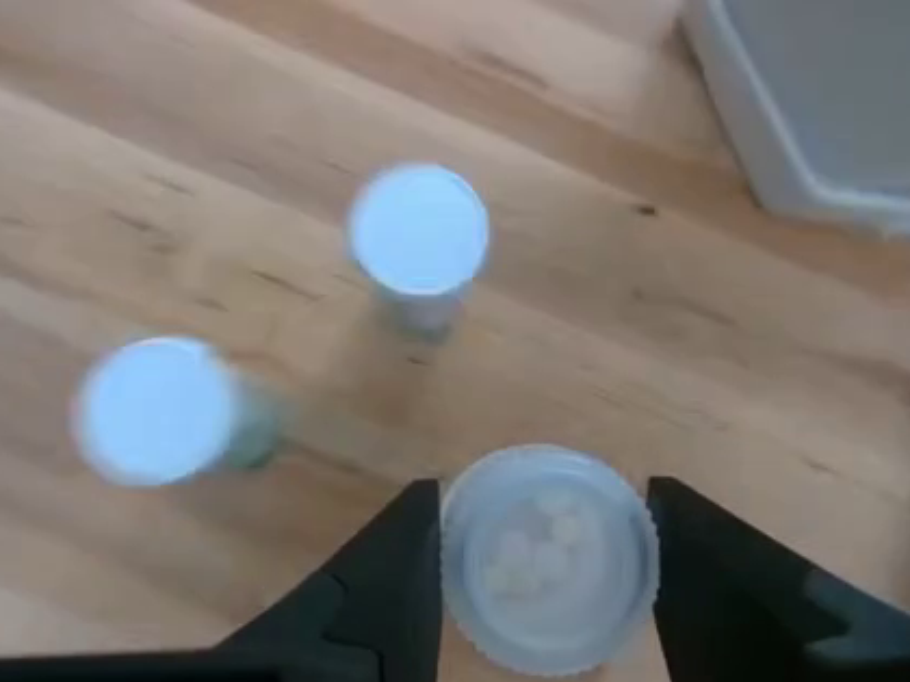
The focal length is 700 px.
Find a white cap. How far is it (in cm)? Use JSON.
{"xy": [157, 412], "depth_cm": 12.4}
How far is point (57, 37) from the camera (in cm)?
19.5
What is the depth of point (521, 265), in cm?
20.4
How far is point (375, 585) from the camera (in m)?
0.07
